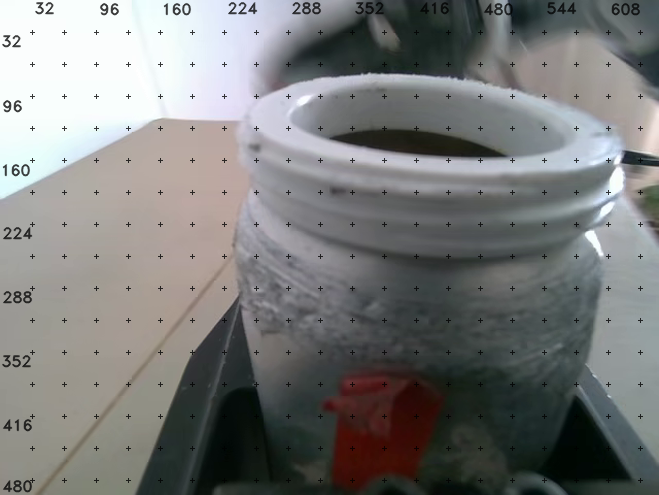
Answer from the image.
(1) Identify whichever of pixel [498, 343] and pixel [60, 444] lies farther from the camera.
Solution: Pixel [60, 444].
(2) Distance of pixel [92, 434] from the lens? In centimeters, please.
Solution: 25.5 centimetres.
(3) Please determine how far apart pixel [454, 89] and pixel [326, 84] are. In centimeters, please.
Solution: 1.9 centimetres.
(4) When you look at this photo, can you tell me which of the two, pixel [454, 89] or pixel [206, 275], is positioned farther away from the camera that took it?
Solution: Pixel [206, 275].
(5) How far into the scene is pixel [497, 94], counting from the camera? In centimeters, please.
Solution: 6.0 centimetres.
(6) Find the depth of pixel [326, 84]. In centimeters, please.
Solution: 6.1 centimetres.
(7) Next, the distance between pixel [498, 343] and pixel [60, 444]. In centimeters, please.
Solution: 29.5 centimetres.
